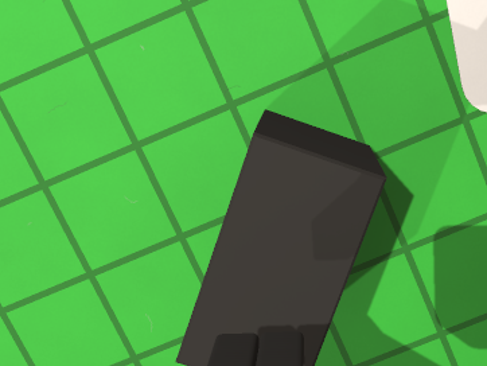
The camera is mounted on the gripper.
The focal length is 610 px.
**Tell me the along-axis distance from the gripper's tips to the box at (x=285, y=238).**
roughly 2.3 centimeters

